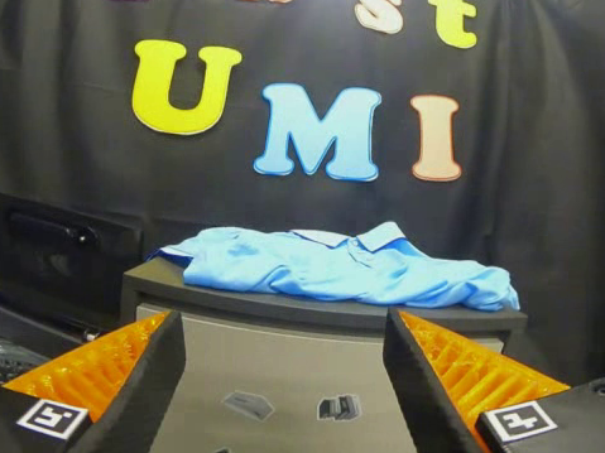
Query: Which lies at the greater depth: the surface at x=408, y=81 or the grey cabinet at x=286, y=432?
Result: The surface at x=408, y=81
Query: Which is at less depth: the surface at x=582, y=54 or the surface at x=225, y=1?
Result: The surface at x=582, y=54
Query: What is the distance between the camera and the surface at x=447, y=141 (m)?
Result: About 1.154 m
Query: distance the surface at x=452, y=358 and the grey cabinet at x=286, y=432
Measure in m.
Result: About 0.306 m
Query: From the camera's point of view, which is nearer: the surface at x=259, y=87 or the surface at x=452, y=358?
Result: The surface at x=452, y=358
